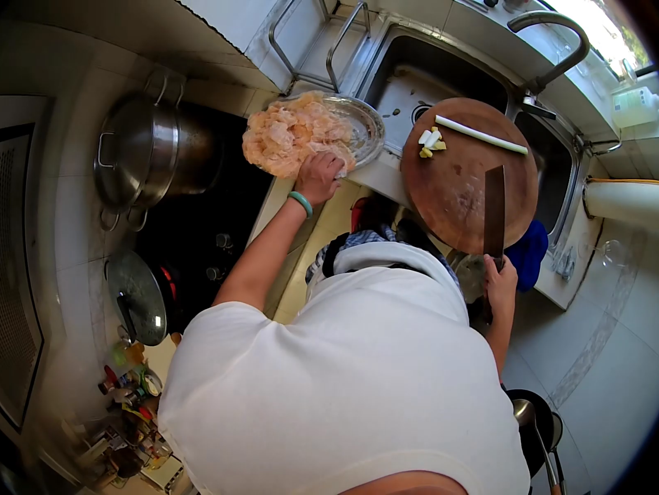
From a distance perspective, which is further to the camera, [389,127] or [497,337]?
[389,127]

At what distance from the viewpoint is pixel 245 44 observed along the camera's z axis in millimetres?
340

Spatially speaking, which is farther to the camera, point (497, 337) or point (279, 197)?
point (279, 197)

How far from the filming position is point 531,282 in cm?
54.1

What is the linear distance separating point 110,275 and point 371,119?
36.51 inches

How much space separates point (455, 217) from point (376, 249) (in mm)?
227

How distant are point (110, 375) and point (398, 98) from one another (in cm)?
163.3

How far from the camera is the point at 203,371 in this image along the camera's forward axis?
15.8 cm

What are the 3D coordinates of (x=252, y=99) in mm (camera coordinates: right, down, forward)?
(-208, -414, 596)

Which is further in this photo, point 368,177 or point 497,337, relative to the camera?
point 368,177

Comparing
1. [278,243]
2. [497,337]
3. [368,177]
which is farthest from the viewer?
[368,177]

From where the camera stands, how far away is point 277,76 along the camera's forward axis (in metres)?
0.50

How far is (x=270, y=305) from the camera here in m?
1.49

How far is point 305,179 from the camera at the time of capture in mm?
509

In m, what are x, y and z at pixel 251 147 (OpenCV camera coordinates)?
(-0.190, -0.246, 0.570)

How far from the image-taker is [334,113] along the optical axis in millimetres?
554

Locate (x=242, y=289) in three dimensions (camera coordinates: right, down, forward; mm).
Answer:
(-134, 66, 375)

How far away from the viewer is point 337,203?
143.4cm

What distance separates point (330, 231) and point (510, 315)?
1204 millimetres

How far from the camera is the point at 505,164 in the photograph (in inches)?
18.92

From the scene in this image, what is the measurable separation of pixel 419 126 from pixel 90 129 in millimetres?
906

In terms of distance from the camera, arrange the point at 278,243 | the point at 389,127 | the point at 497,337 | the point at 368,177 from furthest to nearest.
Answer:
the point at 389,127 → the point at 368,177 → the point at 278,243 → the point at 497,337

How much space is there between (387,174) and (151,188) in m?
0.54
